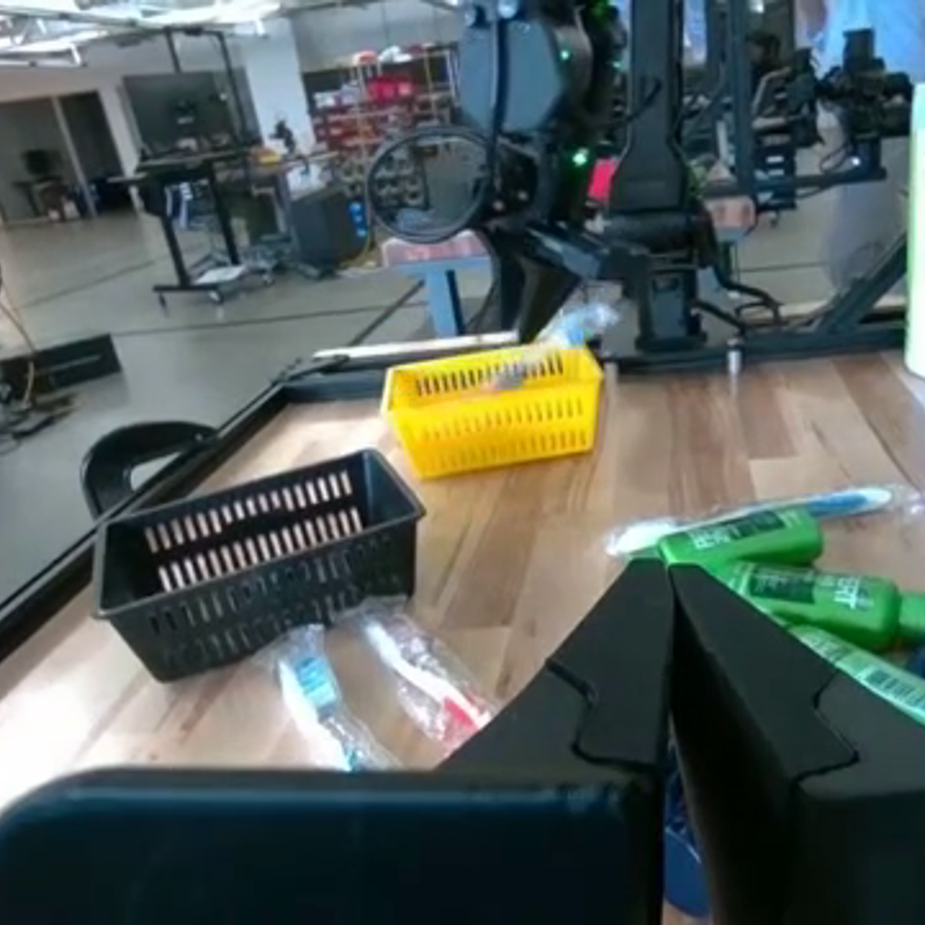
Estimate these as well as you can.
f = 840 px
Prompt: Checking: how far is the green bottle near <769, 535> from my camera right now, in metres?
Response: 0.415

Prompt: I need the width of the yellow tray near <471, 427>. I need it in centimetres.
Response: 14.4

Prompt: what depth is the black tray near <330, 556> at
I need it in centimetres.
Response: 41.0

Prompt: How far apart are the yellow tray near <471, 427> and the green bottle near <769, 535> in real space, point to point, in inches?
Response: 9.5

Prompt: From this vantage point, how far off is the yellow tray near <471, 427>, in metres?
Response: 0.573

